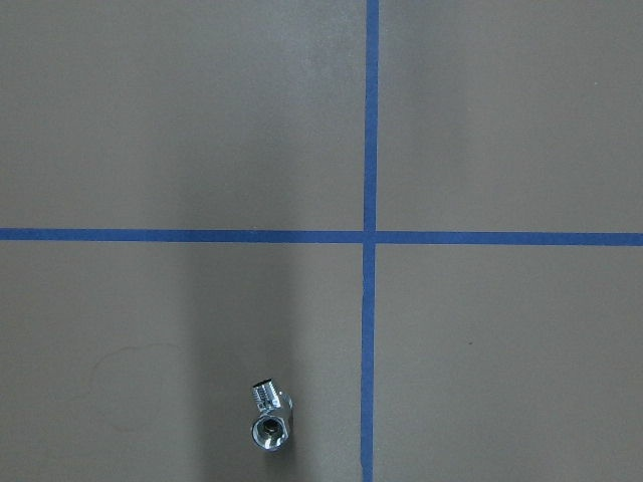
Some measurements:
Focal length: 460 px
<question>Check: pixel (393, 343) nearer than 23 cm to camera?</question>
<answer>no</answer>
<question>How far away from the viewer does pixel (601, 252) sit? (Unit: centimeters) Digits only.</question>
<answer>37.0</answer>
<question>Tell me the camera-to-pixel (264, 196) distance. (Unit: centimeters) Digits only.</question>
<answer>38.1</answer>
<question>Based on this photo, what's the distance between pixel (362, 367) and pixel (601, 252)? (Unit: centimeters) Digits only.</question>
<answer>21.2</answer>
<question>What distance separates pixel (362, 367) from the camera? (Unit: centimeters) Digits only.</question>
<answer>37.7</answer>
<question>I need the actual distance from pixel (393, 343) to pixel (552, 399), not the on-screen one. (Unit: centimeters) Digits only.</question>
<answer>13.4</answer>
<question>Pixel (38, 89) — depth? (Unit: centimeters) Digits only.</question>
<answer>38.7</answer>
